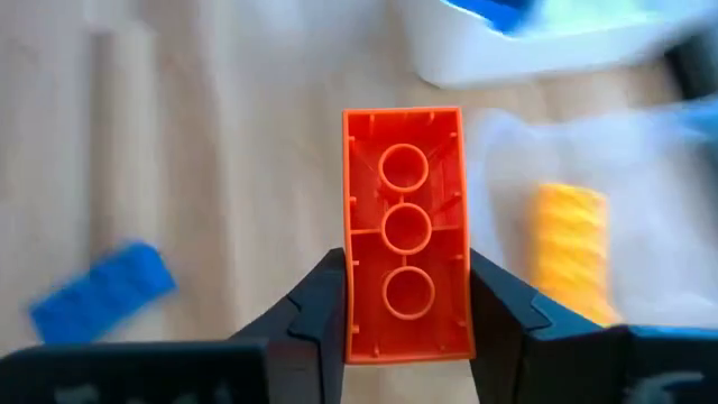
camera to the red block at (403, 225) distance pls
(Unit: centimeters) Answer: 9.5
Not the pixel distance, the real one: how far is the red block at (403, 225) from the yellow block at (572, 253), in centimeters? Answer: 15.5
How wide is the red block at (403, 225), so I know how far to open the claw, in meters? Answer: 0.030
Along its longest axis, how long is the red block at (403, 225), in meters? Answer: 0.062
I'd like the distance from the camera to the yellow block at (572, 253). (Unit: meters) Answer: 0.205
